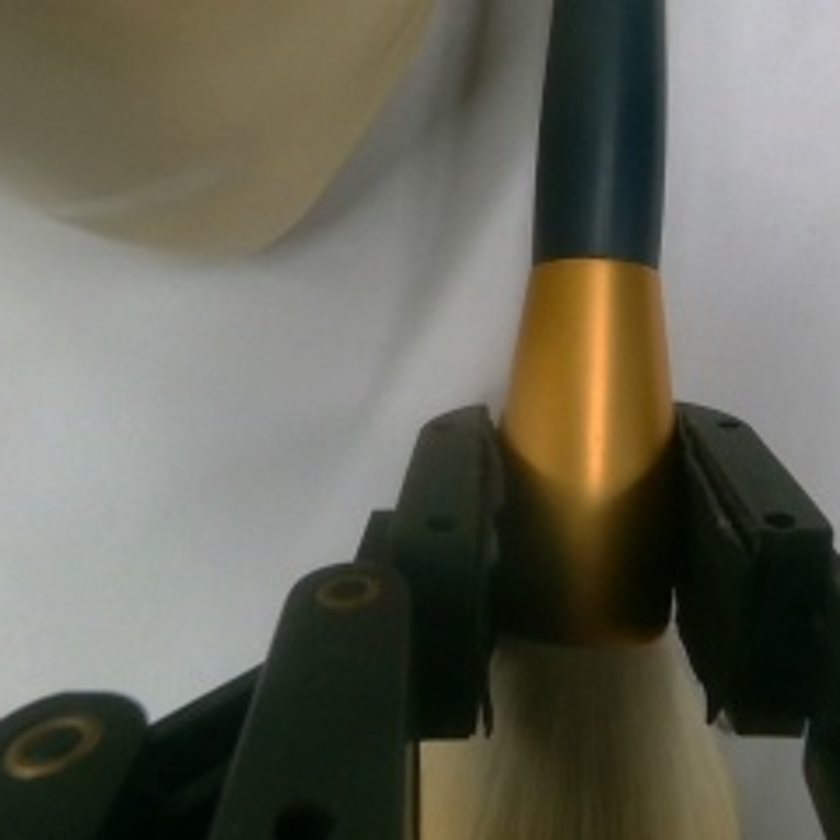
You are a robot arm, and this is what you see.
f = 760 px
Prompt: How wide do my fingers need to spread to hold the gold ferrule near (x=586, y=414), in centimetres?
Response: That'd be about 1.7 centimetres.

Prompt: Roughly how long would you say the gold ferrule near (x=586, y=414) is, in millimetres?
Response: Roughly 39 millimetres at its longest.

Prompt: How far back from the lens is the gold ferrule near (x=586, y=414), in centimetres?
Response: I'd say 7.7 centimetres.

